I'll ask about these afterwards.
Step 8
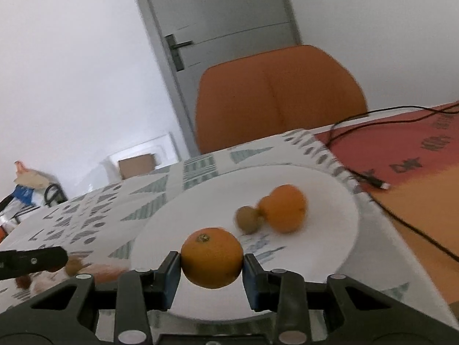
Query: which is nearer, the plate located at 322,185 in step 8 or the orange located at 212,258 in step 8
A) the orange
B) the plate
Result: A
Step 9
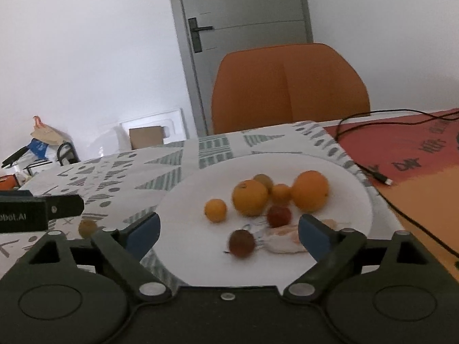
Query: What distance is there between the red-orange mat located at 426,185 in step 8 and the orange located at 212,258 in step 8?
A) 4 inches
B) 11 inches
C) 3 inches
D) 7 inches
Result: B
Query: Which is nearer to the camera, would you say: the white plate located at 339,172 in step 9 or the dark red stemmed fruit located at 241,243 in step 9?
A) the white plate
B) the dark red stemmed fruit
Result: B
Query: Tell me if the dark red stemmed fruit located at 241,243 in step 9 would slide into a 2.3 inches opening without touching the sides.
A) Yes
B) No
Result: A
